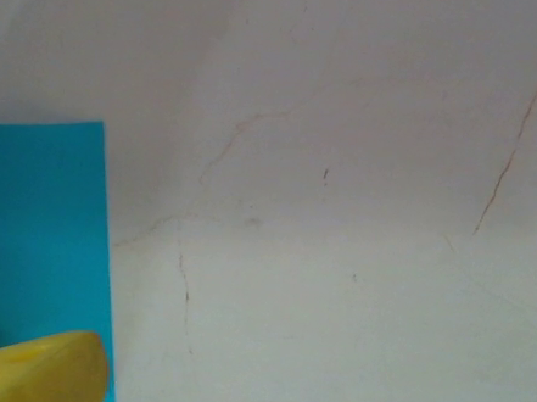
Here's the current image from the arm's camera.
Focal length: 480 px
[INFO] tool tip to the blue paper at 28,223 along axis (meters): 0.129
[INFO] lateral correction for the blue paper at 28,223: left
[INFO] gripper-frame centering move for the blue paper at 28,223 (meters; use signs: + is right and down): (-0.153, 0.048)
